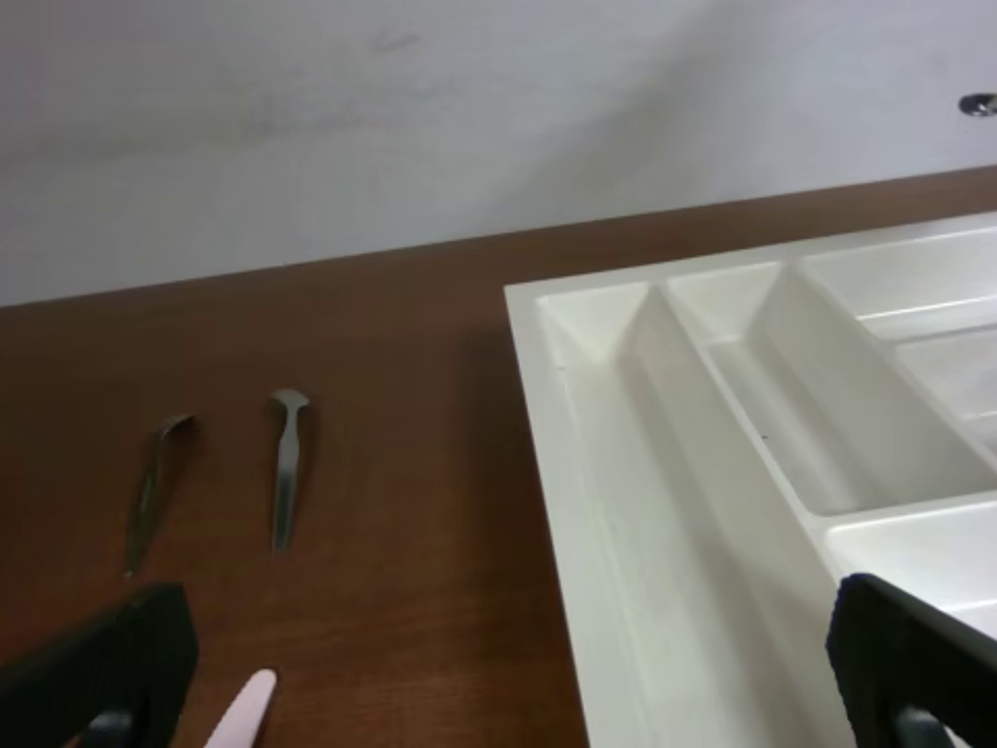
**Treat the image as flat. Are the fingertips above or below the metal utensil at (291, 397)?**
Below.

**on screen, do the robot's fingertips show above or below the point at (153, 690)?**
Above.

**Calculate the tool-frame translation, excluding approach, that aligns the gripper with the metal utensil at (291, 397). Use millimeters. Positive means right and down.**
[-144, 128]

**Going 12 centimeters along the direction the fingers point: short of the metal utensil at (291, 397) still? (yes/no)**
Yes.

